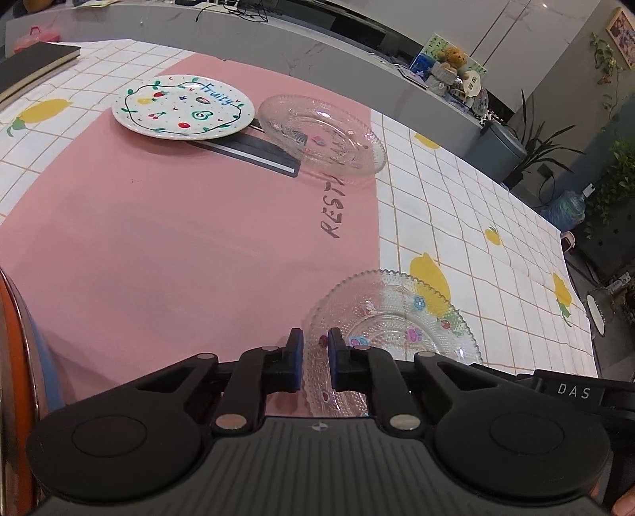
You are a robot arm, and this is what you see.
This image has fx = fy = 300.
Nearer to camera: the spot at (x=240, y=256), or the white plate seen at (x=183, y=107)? the spot at (x=240, y=256)
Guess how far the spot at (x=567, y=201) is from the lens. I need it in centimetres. 166 centimetres
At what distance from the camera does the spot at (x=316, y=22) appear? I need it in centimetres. 114 centimetres
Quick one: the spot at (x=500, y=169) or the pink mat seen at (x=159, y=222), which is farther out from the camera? the spot at (x=500, y=169)
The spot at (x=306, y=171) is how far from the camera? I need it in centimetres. 26 centimetres
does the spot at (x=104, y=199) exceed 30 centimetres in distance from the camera nope
